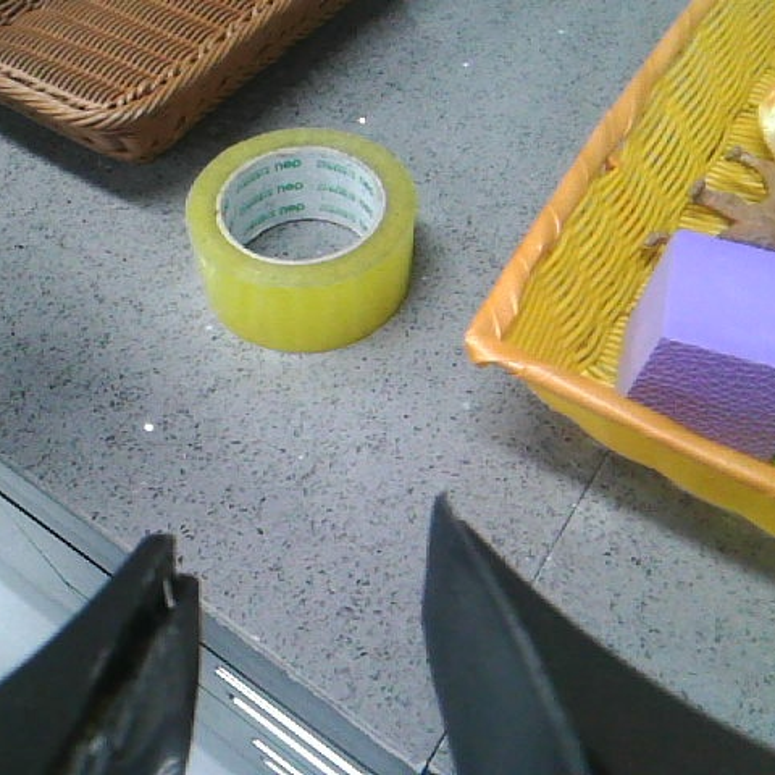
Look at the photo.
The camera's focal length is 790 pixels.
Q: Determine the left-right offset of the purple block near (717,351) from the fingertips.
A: right: 146 millimeters
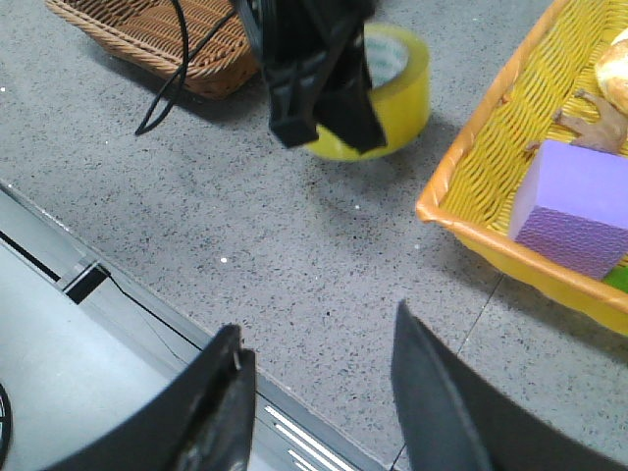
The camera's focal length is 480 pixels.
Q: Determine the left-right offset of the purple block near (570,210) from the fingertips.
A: right: 146 millimeters
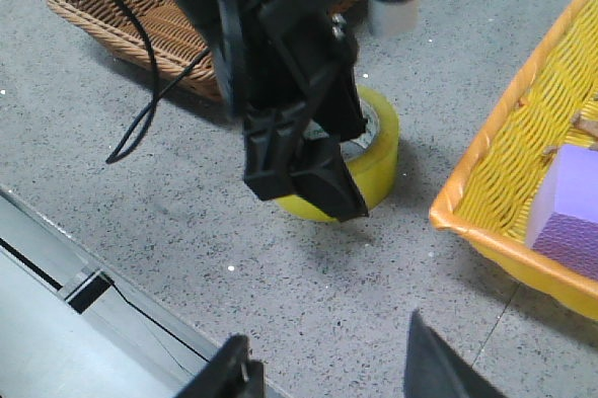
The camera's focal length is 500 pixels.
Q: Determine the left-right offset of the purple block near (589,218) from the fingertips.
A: right: 146 millimeters
